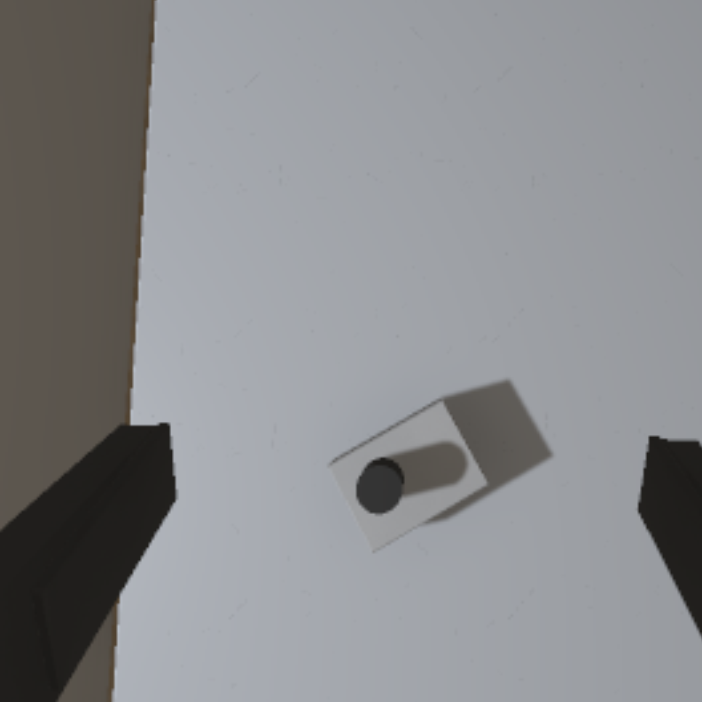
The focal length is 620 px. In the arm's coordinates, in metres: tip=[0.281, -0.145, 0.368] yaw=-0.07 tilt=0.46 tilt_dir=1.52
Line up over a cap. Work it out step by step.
Cap: pixel (381, 485)
Going straight down, the gripper lands at: (415, 404)
Error right in the image ≈ -0.015 m
Error up in the image ≈ -0.038 m
Image right, in the arm's axes = (cos(yaw), sin(yaw)) = (cos(-0.07), sin(-0.07)) = (0.998, -0.070)
Image up, in the arm's axes = (-sin(yaw), cos(yaw)) = (0.070, 0.998)
Move = error right · image right + error up · image up = -0.015 · (0.998, -0.070) + (-0.038) · (0.070, 0.998) = (-0.018, -0.037) m
New position = tip + move = (0.281, -0.145) + (-0.018, -0.037) = (0.263, -0.182) m
Distance to move = √((-0.018)² + (-0.037)²) = 0.041 m
Already lined up (within 0.02 m)? 0.041 ≥ 0.02, so no
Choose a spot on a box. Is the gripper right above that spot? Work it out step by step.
Box: pixel (424, 469)
Going straight down, the gripper lands at: (415, 404)
Error right in the image ≈ 0.006 m
Error up in the image ≈ -0.034 m
Image right, in the arm's axes = (cos(yaw), sin(yaw)) = (cos(-0.07), sin(-0.07)) = (0.998, -0.070)
Image up, in the arm's axes = (-sin(yaw), cos(yaw)) = (0.070, 0.998)
Move = error right · image right + error up · image up = 0.006 · (0.998, -0.070) + (-0.034) · (0.070, 0.998) = (0.004, -0.034) m
New position = tip + move = (0.281, -0.145) + (0.004, -0.034) = (0.285, -0.179) m
Distance to move = √(0.004² + (-0.034)²) = 0.034 m
Lined up (within 0.02 m)? 0.034 ≥ 0.02, so no
